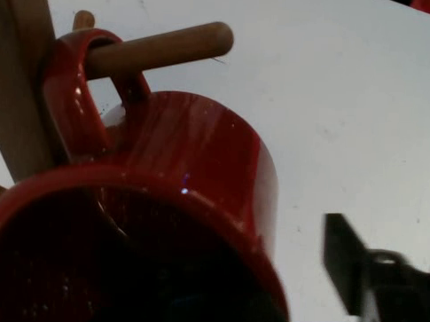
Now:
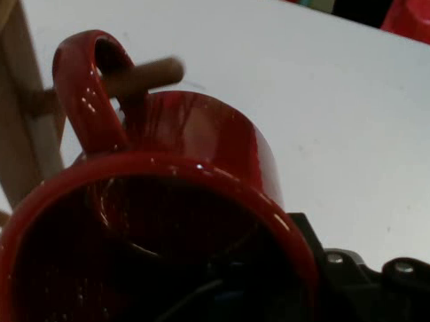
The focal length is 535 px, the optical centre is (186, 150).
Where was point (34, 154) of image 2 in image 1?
[43, 132]
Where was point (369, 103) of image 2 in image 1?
[398, 86]
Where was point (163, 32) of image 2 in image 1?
[181, 0]
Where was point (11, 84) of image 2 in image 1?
[19, 49]
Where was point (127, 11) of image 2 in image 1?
out of view
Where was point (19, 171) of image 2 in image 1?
[25, 150]
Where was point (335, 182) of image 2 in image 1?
[359, 169]
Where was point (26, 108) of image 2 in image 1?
[36, 78]
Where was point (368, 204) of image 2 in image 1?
[393, 194]
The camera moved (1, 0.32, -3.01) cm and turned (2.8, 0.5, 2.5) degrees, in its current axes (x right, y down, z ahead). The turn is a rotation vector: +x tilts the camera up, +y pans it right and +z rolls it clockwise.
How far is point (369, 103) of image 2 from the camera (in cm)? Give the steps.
Same point in image 1: (398, 86)
Lens distortion: small
With the camera's turn undone = (398, 86) rotated by (-2.8, -0.5, -2.5) degrees = (389, 104)
Parallax in x = 389 − 369 = 20 px
Pixels from centre = 389 − 186 = 203 px
Depth = (focal length × move right − pixels from centre × move ahead) / parallax = (535 × 1 − 203 × (-3.01)) / 20 = (535 − (-611.03)) / 20 = 1146.03 / 20 = 57.3 cm
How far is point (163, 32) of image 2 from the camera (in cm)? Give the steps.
Same point in image 1: (181, 0)
Lens distortion: small
With the camera's turn undone = (181, 0) rotated by (-2.8, -0.5, -2.5) degrees = (171, 28)
Parallax in x = 171 − 163 = 8 px, too small to triangulate
Depth ≈ 62.0 cm
